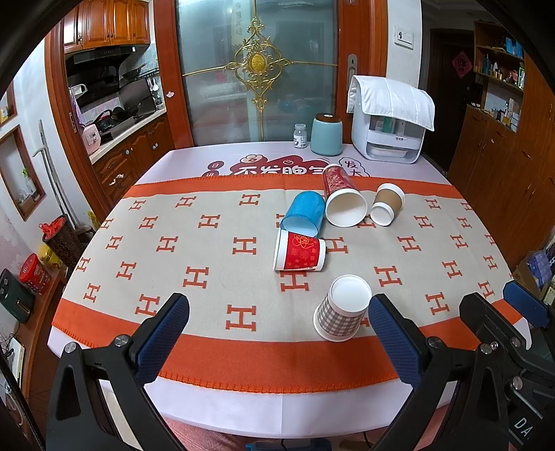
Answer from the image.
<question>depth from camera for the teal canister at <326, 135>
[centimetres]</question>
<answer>63.6</answer>
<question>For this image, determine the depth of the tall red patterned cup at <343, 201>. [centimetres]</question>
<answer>41.1</answer>
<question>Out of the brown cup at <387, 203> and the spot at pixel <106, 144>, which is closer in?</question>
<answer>brown cup at <387, 203></answer>
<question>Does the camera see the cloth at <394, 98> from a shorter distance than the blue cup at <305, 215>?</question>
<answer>nope</answer>
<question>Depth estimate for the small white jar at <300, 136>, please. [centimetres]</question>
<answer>70.8</answer>
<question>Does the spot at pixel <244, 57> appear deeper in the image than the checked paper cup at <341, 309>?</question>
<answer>yep</answer>
